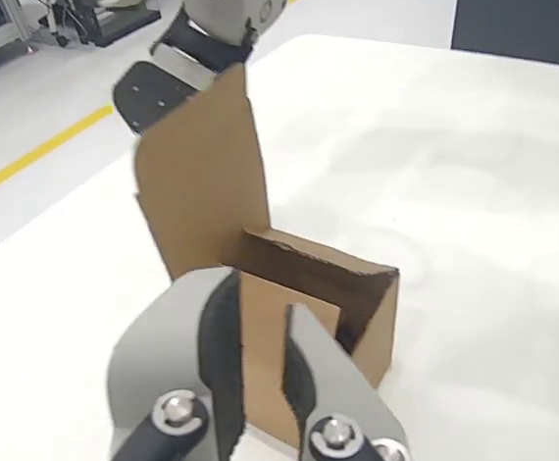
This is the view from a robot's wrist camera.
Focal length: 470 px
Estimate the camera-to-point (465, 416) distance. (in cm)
25.9

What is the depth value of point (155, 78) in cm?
28.6

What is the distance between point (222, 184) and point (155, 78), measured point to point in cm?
10.2

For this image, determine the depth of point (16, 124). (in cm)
225.2

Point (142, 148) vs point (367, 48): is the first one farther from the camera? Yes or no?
No.

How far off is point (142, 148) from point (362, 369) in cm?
15.2

